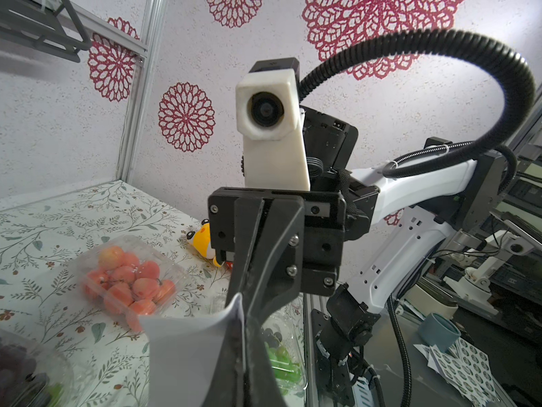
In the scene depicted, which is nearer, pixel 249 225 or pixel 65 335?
pixel 249 225

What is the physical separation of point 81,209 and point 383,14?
897 mm

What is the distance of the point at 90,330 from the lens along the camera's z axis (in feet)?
1.085

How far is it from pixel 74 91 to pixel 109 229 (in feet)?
1.118

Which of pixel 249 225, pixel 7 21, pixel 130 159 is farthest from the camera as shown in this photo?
pixel 130 159

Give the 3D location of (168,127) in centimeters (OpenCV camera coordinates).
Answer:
(-35.2, -24.3, 74.3)

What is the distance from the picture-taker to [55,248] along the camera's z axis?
41.9cm

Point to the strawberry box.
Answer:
(128, 278)

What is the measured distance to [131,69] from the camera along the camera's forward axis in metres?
0.666

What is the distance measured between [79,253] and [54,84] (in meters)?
0.373

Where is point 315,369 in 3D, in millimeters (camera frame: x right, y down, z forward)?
(82, 298, 449)

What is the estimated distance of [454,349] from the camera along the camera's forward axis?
0.718m

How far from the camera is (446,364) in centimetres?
64.0

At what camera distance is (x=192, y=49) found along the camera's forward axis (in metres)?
0.672

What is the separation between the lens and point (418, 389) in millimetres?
539

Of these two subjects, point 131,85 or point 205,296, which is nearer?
point 205,296

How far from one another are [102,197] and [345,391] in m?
0.745

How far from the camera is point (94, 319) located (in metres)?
0.347
